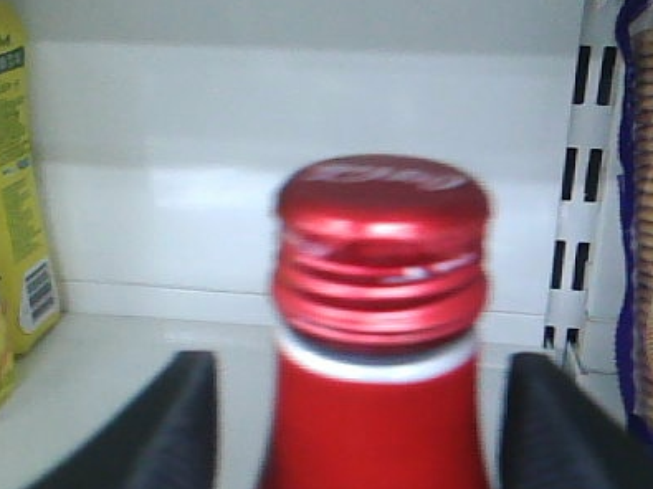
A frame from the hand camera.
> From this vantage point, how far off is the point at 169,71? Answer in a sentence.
The range from the camera to the point at 169,71 is 39.9 cm.
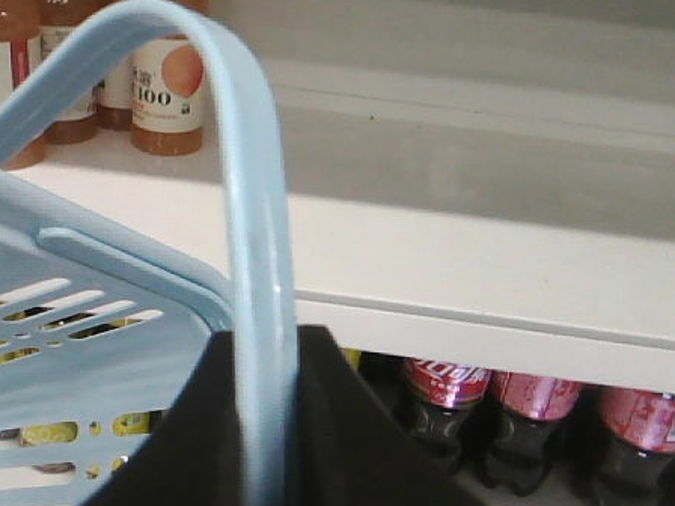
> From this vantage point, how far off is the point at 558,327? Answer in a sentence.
The range from the camera to the point at 558,327 is 47.5 cm.
